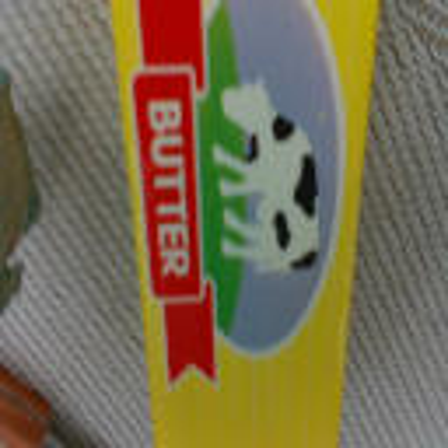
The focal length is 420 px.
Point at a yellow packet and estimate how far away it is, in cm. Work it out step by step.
Position in the image: (246, 120)
Opposite edges: (134, 224), (355, 224)
Size in the image = 355 - 134 = 221 px
Physical size ~ 3.2 cm
Distance = focal length * physical size / size in the image = 420 * 3.2 / 221 = 6.1 cm
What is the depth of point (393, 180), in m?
0.08
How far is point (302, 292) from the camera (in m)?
0.07
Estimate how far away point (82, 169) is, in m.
0.08
